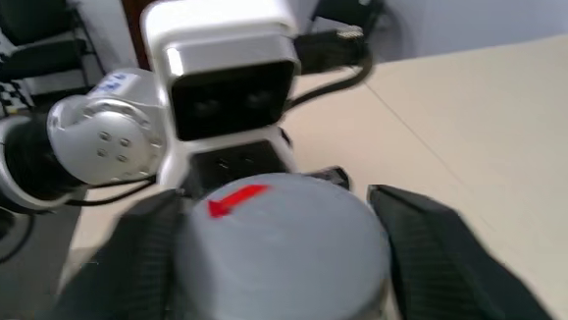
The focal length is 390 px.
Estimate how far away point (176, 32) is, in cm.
11.3
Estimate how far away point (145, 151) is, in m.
0.225
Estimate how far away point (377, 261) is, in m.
0.076
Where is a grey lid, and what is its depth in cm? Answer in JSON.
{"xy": [284, 276], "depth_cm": 7.3}
